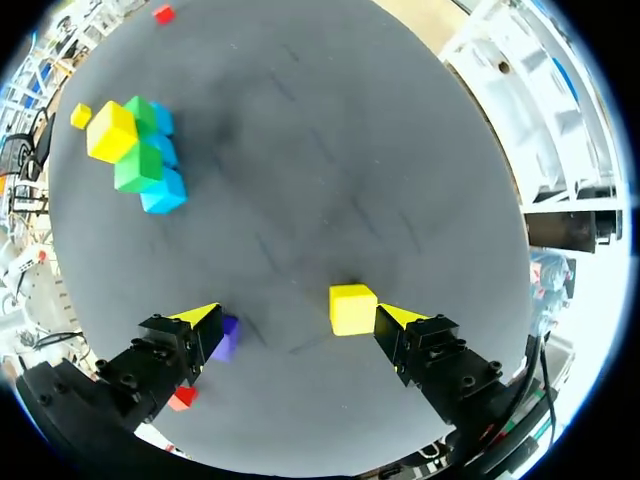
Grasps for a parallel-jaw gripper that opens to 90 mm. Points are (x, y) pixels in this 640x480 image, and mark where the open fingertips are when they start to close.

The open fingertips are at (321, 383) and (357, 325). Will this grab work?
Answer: No

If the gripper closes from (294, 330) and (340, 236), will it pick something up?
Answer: No

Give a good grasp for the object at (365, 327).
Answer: [[317, 304], [378, 302]]

